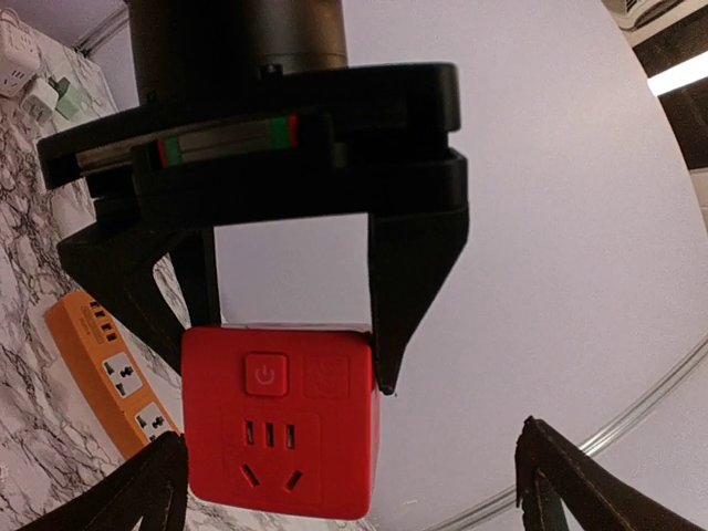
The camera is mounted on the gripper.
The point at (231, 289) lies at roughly 61 cm from the camera.
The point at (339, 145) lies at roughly 7 cm from the camera.
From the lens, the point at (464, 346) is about 61 cm away.
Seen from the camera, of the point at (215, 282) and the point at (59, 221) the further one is the point at (59, 221).
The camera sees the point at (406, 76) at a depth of 6 cm.
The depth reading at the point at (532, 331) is 61 cm.
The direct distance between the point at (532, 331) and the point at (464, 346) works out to 13 cm.
